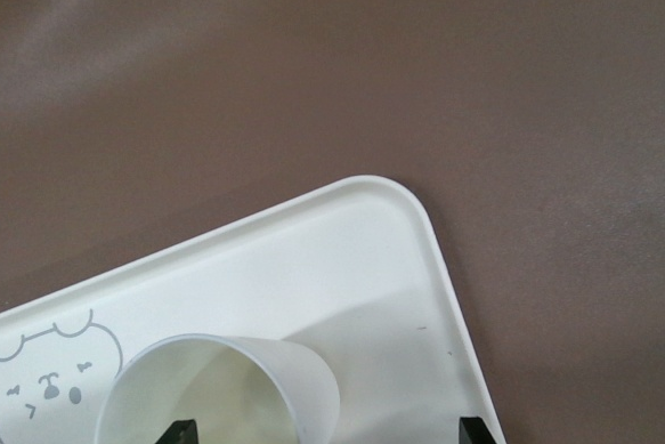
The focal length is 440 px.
**With respect to the tray seen at 335,271, does the cup seen at 261,398 appear down or up in the frame?**
down

**Which direction, right or left, takes the gripper farther from the cup seen at 261,398?**
right

